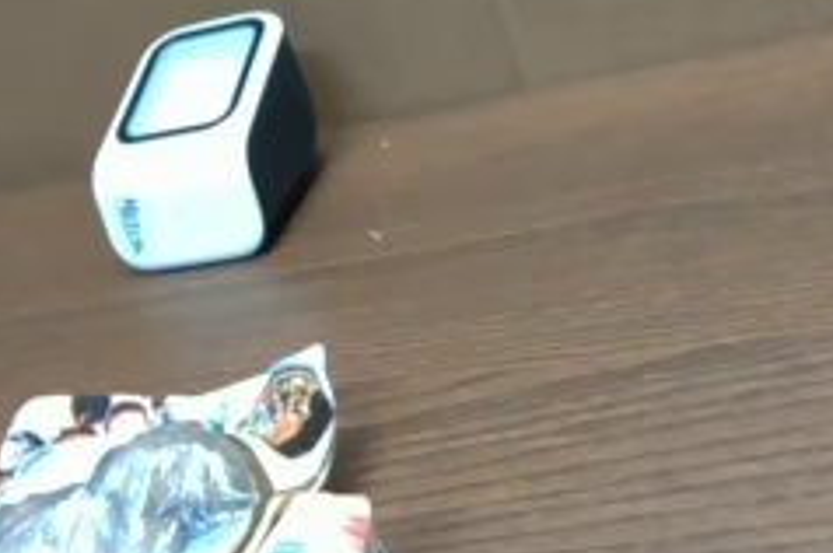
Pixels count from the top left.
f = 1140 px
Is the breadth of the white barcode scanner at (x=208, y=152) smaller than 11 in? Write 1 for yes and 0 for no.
1

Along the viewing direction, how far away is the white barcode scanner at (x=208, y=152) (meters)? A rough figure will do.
~0.56 m

